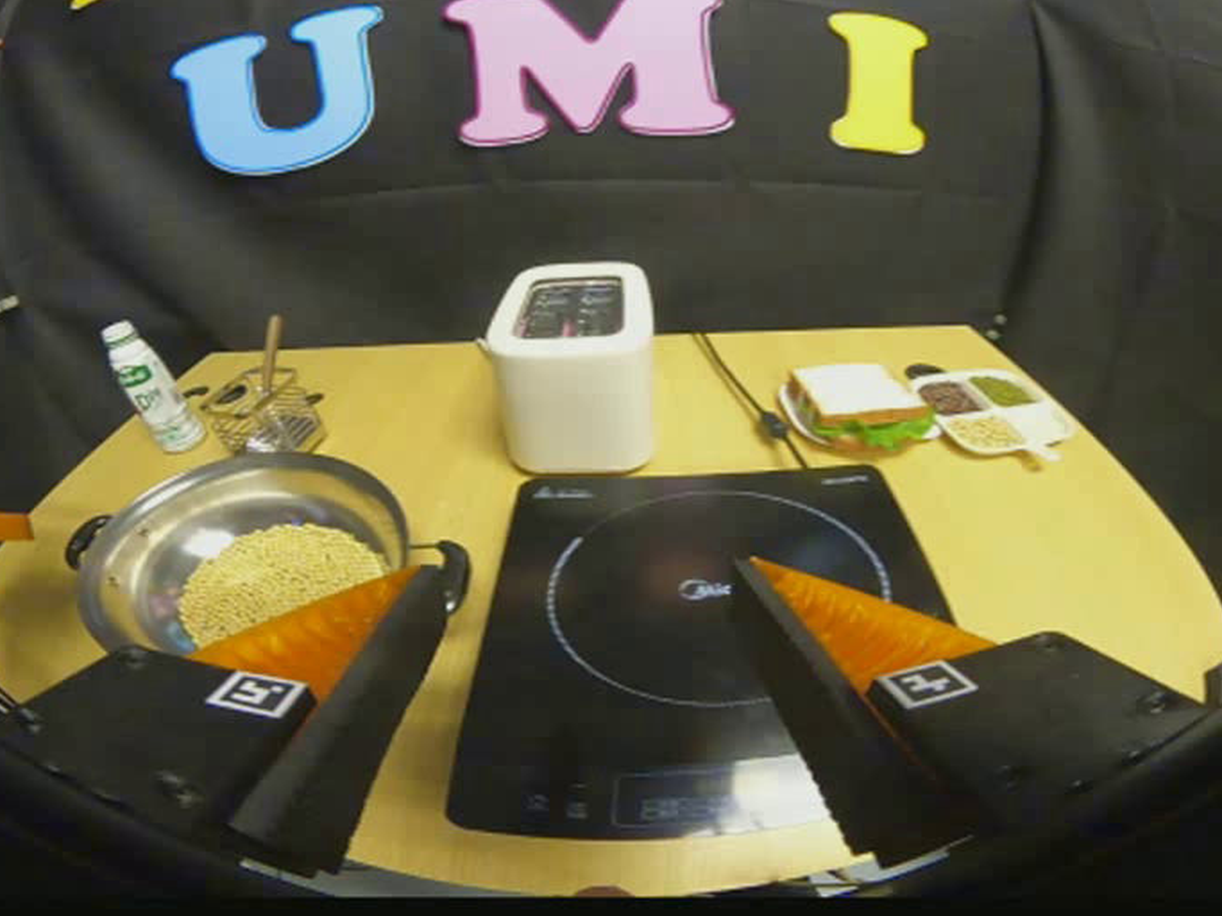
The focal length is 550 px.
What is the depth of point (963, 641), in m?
0.078
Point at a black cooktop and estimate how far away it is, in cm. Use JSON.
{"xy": [687, 637], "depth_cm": 26.2}
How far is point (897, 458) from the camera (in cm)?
41.6
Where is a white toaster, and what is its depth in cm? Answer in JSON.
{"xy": [571, 365], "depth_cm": 38.7}
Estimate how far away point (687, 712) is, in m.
0.217
